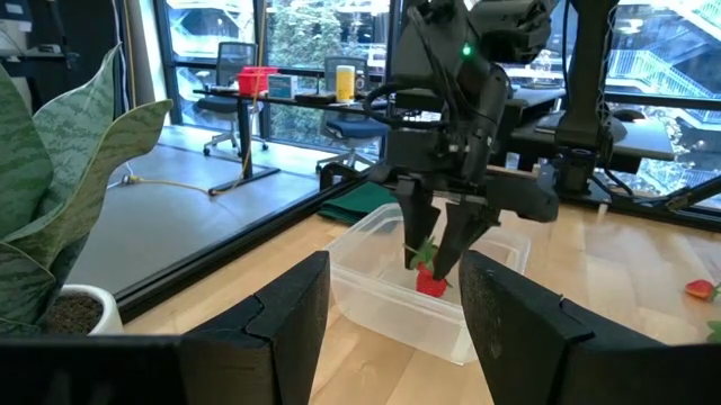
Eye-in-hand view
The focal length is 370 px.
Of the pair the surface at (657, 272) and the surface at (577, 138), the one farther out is the surface at (577, 138).
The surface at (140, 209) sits 2.28 m from the camera.
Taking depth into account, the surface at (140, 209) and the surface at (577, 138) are 2.43 m apart.
